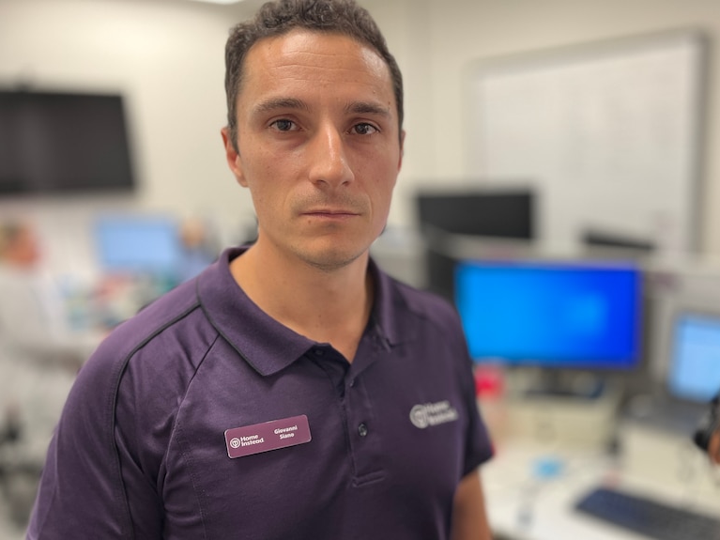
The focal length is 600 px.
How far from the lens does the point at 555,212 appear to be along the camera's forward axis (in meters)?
3.80

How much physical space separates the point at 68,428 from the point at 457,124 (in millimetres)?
3798

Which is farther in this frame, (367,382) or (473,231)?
(473,231)

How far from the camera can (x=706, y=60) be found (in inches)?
120

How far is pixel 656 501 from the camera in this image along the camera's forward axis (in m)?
1.51

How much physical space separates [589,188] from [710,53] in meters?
0.92

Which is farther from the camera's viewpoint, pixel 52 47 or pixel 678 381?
pixel 52 47

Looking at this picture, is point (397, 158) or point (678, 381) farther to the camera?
point (678, 381)

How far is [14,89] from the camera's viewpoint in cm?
359

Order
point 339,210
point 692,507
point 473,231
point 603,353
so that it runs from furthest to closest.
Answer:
1. point 473,231
2. point 603,353
3. point 692,507
4. point 339,210

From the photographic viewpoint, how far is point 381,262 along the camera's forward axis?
2.46m

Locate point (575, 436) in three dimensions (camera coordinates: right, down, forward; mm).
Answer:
(657, 506, 1839)

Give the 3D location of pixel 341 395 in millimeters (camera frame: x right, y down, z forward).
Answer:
(-26, 172, 823)

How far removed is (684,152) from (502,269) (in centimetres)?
190

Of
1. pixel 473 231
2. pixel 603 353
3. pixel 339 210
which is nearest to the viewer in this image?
pixel 339 210

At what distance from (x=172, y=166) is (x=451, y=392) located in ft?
12.4

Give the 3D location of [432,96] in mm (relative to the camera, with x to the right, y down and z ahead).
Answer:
(511, -1228, 4268)

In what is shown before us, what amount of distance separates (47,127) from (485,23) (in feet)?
9.35

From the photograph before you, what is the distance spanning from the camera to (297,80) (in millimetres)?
745

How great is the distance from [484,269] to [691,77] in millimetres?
1989

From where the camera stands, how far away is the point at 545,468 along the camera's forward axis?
5.55ft

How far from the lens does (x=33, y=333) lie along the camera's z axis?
273 centimetres

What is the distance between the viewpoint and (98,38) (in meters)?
3.87
